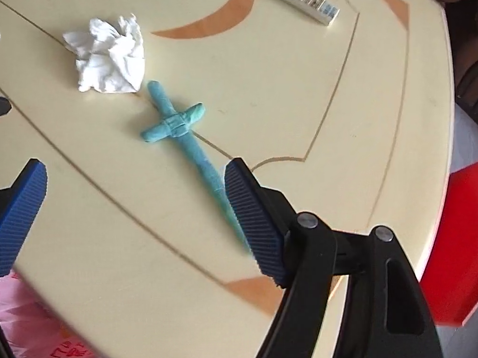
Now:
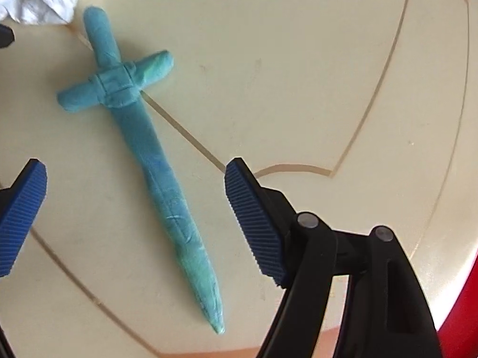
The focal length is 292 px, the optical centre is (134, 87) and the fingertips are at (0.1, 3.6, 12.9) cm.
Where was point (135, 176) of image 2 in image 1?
[192, 172]
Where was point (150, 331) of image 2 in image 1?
[215, 268]
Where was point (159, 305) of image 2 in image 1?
[218, 248]
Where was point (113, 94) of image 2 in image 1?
[175, 129]
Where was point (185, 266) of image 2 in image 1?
[228, 217]
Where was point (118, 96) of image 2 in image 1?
[178, 130]
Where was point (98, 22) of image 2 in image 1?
[159, 90]
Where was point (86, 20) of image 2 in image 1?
[150, 89]
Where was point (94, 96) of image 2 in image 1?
[164, 132]
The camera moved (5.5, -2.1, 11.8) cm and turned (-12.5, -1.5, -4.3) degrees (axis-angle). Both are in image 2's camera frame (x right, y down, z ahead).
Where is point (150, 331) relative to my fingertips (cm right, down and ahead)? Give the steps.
In image 1: (215, 268)
Lens distortion: too large to triangulate
Depth ≈ 11.4 cm
Right of the camera ≈ 0.8 cm
Down from the camera ≈ 13.0 cm
From the fingertips = (right, down, depth) − fingertips = (0.8, 13.0, 11.4) − (0.1, 3.6, 12.9) = (0.7, 9.4, -1.5) cm
Is that point where the fingertips would close? no
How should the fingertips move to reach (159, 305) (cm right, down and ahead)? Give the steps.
In image 1: (218, 248)
Lens distortion: too large to triangulate
Depth ≈ 12.0 cm
Right of the camera ≈ 1.3 cm
Down from the camera ≈ 11.4 cm
From the fingertips = (right, down, depth) − fingertips = (1.3, 11.4, 12.0) − (0.1, 3.6, 12.9) = (1.2, 7.8, -0.9) cm
Is that point where the fingertips would close? no
